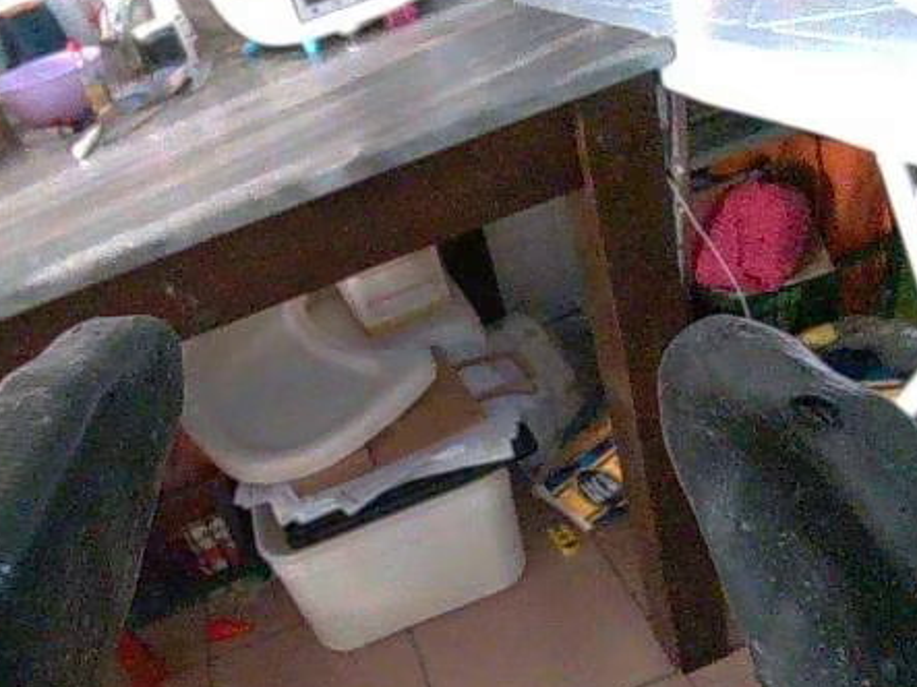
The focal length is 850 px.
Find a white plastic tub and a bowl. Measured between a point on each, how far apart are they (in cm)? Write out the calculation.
White plastic tub: at (444, 553), depth ≈ 101.1 cm
Bowl: at (40, 94), depth ≈ 92.8 cm
Difference across the image ≈ 69.7 cm
Depth difference = 101.1 − 92.8 = 8.3 cm
Distance = √(difference across the image² + depth difference²) = √(69.7² + 8.3²) = 70.2 cm
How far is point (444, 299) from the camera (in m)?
1.14
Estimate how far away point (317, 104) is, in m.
0.69
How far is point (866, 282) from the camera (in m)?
1.07
